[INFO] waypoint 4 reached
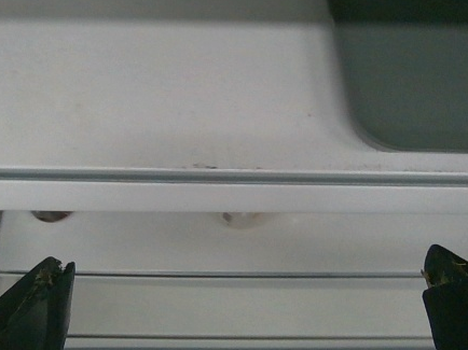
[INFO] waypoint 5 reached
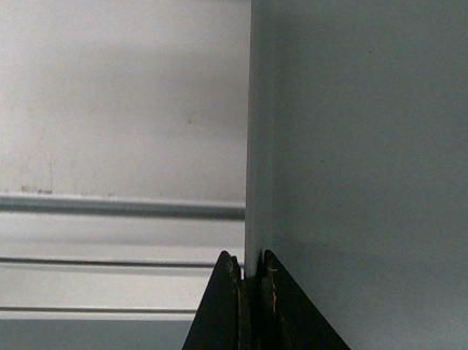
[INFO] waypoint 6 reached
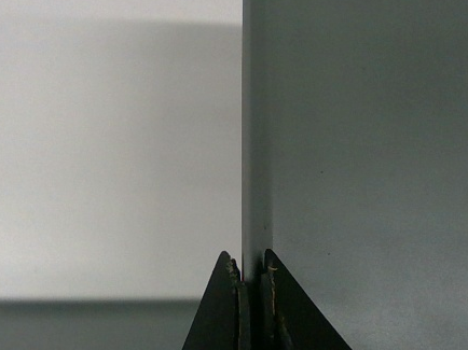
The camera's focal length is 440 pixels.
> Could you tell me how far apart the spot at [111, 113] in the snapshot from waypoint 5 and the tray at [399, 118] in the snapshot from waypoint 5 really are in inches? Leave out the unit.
5.7
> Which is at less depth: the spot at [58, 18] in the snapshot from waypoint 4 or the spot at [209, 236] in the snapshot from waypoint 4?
spot at [58, 18] in the snapshot from waypoint 4
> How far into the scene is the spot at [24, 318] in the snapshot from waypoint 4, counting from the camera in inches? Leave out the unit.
3.0
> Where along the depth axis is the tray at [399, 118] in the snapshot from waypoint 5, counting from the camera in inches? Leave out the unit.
4.8
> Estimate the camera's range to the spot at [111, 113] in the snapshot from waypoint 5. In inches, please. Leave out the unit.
8.6
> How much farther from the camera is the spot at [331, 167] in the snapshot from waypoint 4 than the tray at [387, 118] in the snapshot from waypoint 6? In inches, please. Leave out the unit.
6.3
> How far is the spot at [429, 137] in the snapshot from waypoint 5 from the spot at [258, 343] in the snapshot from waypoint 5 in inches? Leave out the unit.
2.9
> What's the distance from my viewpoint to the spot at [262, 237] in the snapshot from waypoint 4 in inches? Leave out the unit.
22.3
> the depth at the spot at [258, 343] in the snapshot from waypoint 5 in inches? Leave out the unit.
3.5
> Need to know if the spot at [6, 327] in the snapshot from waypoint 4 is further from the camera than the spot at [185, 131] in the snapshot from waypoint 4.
No.
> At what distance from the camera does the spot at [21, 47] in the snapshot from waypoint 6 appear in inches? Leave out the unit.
11.3
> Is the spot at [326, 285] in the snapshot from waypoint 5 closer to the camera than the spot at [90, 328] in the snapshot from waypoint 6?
Yes.
